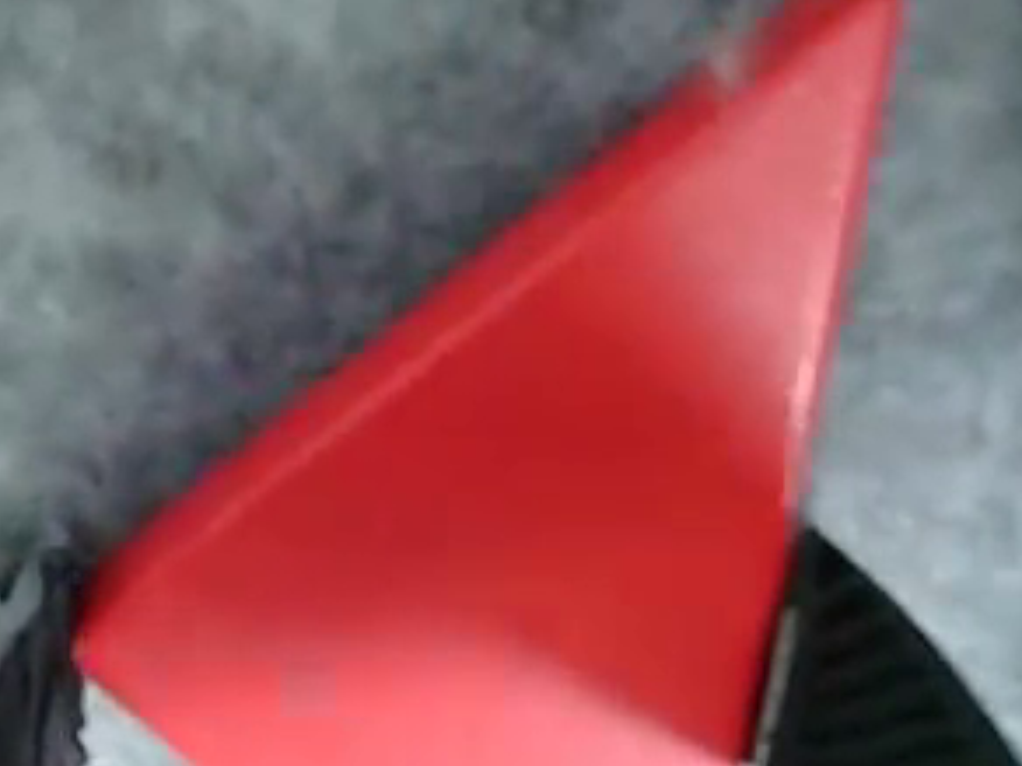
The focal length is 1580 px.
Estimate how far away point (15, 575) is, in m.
0.12
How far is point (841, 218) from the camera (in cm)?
10.2
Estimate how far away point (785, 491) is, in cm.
10.9
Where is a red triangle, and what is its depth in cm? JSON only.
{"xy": [446, 627], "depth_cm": 11.5}
